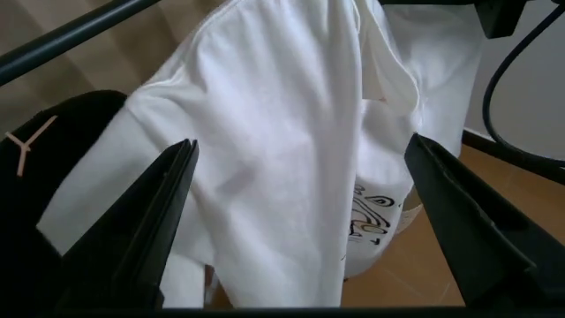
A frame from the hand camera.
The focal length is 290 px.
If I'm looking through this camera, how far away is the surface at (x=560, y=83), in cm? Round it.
105 cm.
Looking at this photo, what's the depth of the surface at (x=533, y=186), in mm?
1261 mm.
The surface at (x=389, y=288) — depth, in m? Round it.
1.14 m.
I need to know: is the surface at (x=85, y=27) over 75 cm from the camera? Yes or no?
No.
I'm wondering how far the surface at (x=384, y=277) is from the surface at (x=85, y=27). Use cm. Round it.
124 cm.
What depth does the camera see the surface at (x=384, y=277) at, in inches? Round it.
46 in.
